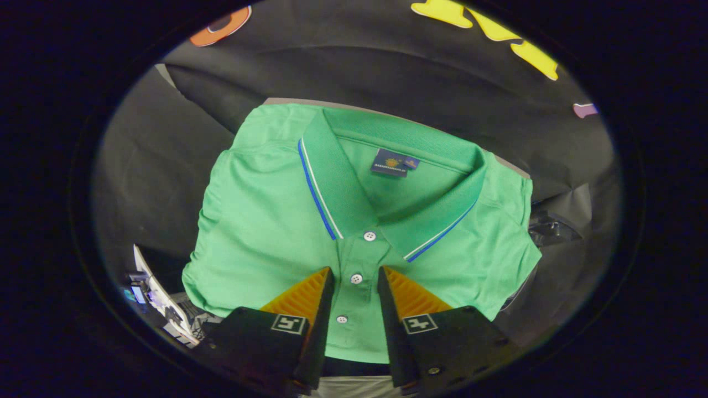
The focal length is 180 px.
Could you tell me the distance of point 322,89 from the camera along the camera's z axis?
52.0 centimetres

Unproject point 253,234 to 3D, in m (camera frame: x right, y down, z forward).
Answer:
(-0.099, 0.036, 0.143)

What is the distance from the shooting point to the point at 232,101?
53.8 centimetres

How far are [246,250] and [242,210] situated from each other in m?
0.05

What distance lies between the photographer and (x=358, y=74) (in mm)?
426

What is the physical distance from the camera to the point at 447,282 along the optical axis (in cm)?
13.2

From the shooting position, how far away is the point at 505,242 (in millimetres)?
139

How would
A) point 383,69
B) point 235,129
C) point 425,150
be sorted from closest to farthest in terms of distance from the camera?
point 425,150 → point 383,69 → point 235,129

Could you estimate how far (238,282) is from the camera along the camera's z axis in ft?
0.41

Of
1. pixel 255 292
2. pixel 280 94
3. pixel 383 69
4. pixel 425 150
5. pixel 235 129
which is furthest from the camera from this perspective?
pixel 235 129

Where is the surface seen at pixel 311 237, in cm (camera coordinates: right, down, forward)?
(-4.0, 3.6, 14.3)

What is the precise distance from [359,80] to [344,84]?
62 mm

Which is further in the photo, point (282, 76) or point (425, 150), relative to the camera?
point (282, 76)

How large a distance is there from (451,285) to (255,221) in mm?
195

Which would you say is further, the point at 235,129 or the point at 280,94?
the point at 235,129

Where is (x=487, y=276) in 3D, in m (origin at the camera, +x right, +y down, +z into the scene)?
(0.133, 0.090, 0.131)

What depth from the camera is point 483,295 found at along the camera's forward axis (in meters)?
0.12

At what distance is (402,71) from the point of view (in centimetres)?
37.4

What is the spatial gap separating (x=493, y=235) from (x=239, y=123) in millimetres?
1127

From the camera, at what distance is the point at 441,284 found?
13.2 cm

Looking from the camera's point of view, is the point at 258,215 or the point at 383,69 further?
the point at 383,69

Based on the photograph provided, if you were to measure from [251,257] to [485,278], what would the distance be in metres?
0.23

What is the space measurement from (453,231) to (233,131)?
116.9 cm
